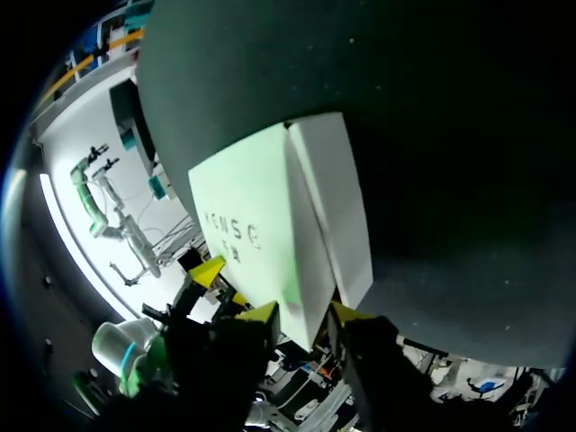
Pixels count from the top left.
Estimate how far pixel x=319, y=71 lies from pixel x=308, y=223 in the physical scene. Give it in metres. Approx. 0.086 metres
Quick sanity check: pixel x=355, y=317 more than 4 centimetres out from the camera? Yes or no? Yes
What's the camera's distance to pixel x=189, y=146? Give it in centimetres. Approx. 25.4 centimetres
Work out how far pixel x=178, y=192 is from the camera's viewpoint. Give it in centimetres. Approx. 53.5 centimetres
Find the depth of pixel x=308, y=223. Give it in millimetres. Approx. 91 millimetres
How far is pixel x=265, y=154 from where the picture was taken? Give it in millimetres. Approx. 81 millimetres
